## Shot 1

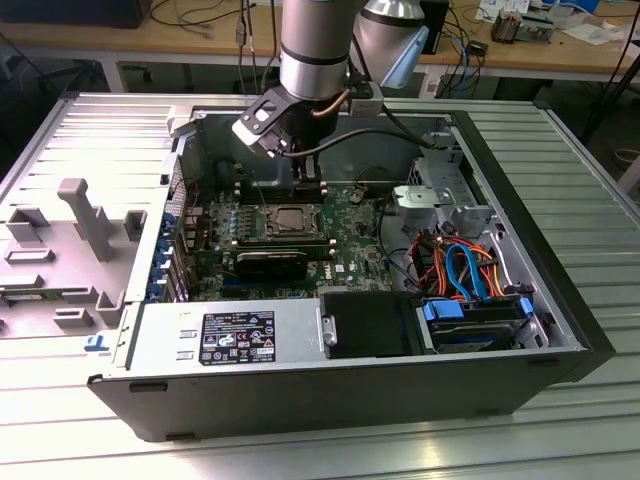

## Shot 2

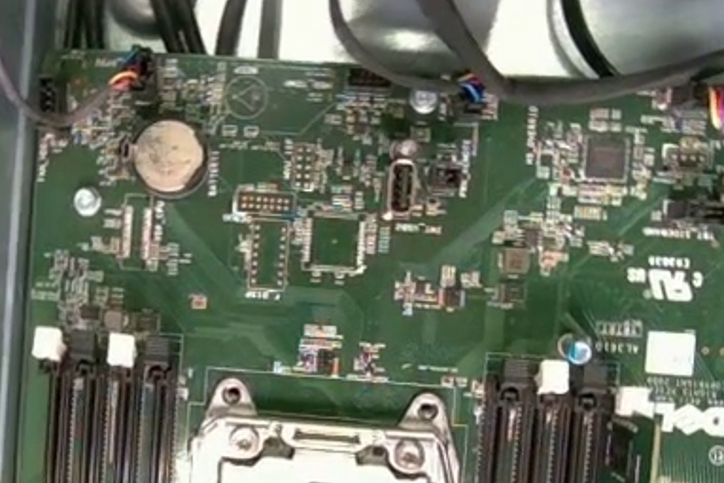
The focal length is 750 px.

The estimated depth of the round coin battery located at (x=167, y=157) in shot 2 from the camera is 8.3 in.
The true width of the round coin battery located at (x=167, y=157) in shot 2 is 0.8 in.
